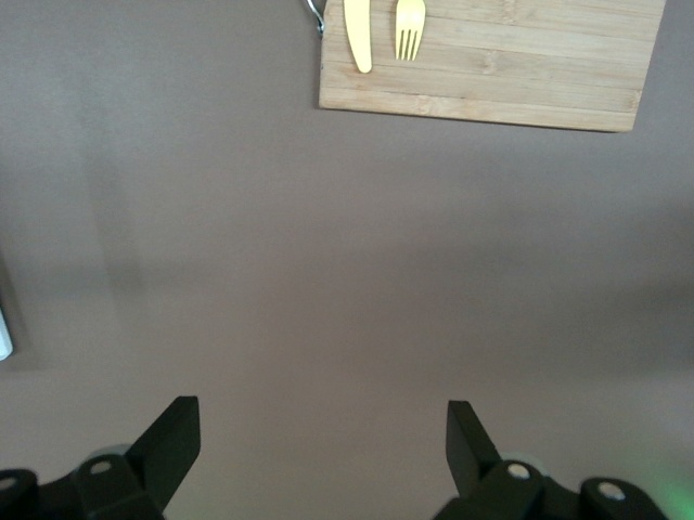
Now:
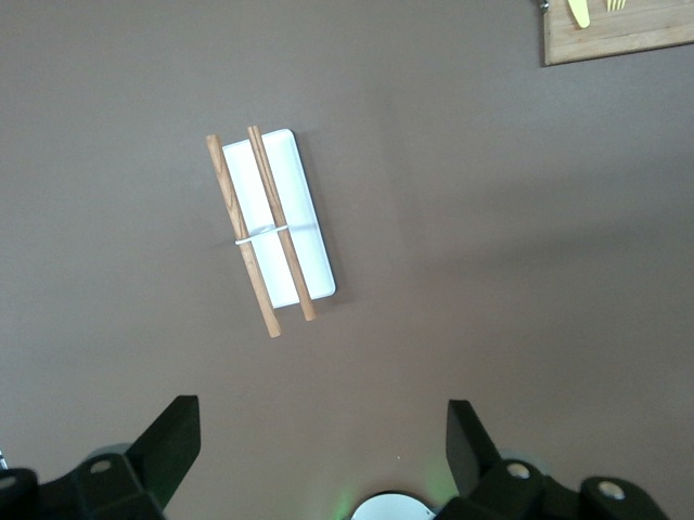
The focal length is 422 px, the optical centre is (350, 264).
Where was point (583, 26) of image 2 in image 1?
[364, 70]
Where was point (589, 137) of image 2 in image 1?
[365, 208]
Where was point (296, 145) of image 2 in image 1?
out of view
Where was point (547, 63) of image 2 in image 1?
[320, 105]
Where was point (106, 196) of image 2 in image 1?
out of view
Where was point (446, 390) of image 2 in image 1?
hidden
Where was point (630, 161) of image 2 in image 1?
[409, 245]
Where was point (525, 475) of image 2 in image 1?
on the gripper
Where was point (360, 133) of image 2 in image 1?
[52, 146]
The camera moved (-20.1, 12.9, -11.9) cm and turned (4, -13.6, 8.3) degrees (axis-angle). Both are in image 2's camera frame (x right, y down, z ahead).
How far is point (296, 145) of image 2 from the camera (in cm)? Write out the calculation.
Same point in image 1: out of view, so can't triangulate
Depth ≈ 57.3 cm
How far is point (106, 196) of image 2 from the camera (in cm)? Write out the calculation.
Same point in image 1: out of view, so can't triangulate
Depth ≈ 60.7 cm
